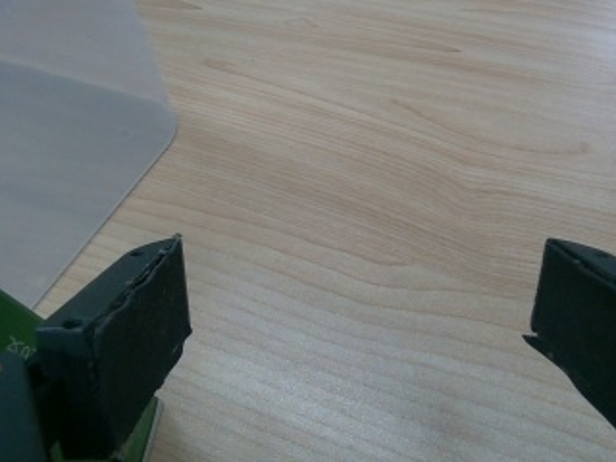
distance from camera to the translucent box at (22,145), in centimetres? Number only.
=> 14.3
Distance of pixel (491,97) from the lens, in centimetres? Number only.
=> 22.0
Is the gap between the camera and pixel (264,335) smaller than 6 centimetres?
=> No.
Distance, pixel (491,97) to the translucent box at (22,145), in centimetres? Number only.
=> 21.4
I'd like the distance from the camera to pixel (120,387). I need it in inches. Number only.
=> 2.6
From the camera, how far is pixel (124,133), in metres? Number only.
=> 0.184
